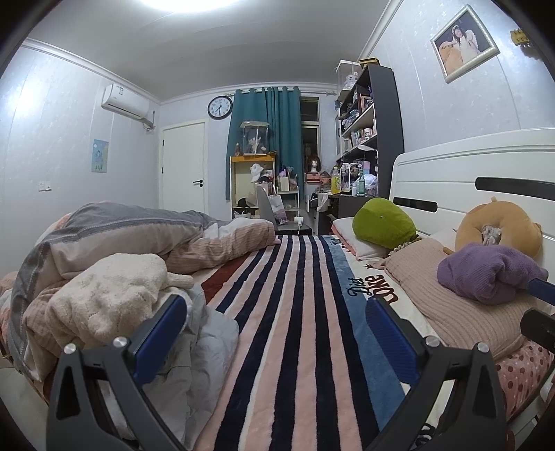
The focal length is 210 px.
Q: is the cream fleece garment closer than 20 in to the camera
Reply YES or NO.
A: YES
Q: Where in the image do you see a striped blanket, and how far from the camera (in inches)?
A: (298, 312), 22 in
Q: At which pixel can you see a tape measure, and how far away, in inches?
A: no tape measure in view
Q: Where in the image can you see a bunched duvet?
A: (138, 236)
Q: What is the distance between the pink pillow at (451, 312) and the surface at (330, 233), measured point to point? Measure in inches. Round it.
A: around 86 in
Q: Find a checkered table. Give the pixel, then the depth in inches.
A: not in the image
